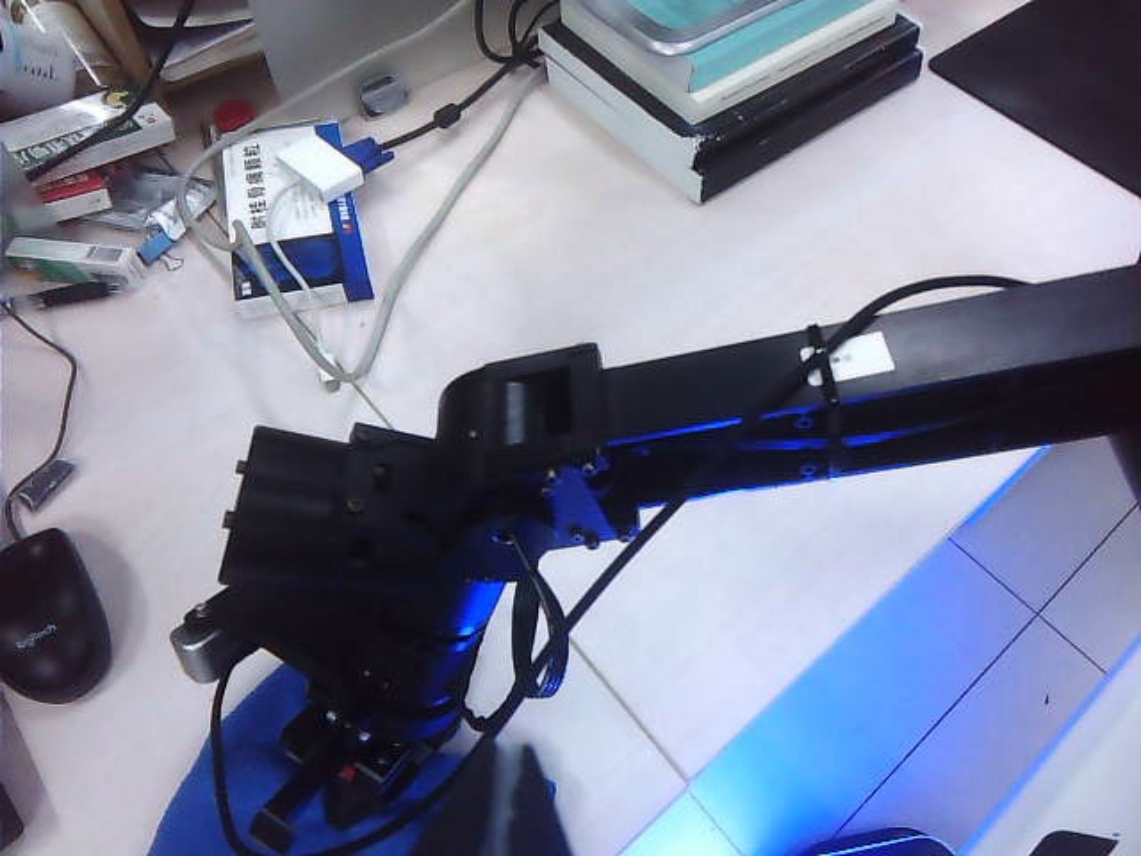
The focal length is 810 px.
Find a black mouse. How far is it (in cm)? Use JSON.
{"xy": [50, 616], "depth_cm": 45.3}
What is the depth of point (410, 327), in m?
0.612
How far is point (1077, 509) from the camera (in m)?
1.427
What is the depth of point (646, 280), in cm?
64.4
